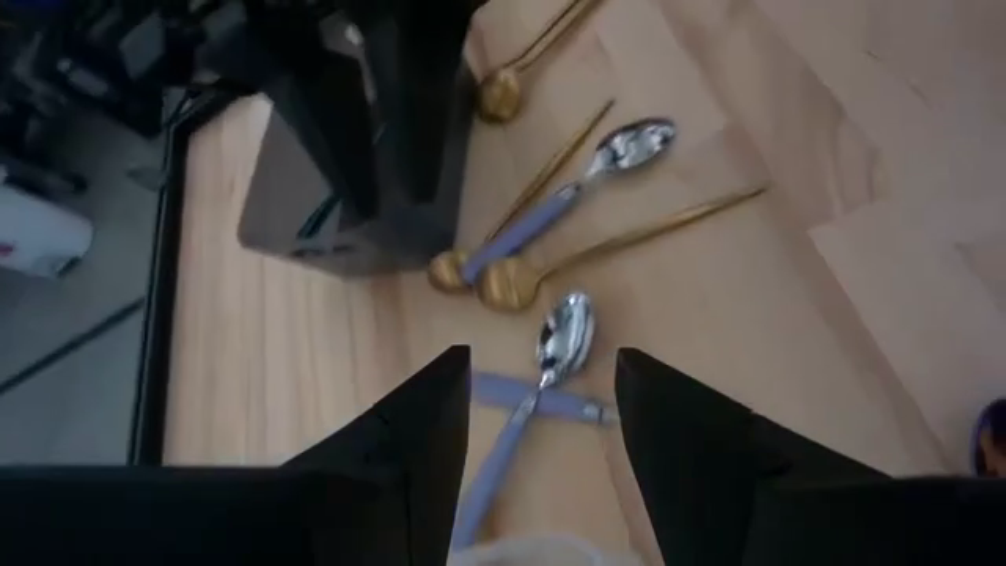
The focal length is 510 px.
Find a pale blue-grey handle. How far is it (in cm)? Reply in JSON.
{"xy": [546, 213], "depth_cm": 32.0}
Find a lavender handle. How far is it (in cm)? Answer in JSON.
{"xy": [497, 390], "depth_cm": 29.8}
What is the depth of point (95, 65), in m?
2.222
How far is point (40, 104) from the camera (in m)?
3.116
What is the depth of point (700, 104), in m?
0.305
